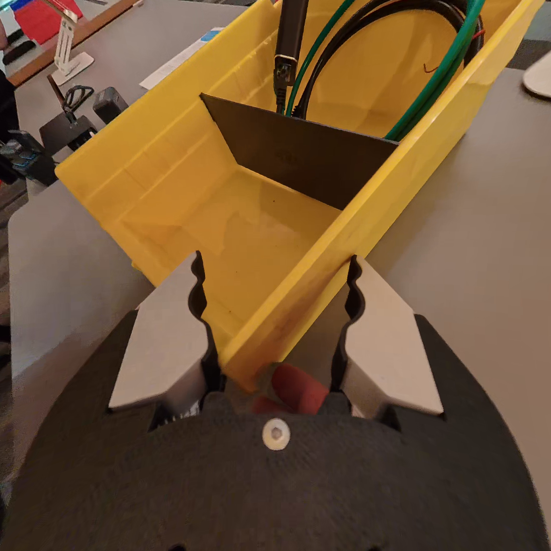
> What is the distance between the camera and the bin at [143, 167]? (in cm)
Approx. 20.7 cm
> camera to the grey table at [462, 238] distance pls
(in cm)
Approx. 17.0 cm
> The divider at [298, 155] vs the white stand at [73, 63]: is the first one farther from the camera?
No
